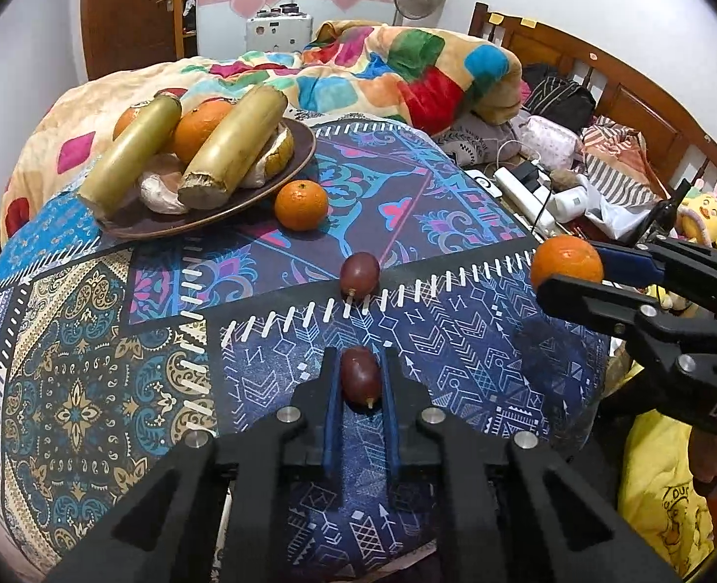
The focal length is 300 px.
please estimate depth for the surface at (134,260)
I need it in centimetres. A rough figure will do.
16 centimetres

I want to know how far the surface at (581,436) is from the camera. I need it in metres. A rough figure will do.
0.12 metres

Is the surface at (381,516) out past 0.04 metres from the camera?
yes

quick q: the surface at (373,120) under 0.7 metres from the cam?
yes

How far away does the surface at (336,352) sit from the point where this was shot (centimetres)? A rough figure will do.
12 centimetres

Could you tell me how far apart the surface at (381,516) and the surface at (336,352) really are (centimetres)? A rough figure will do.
7 centimetres

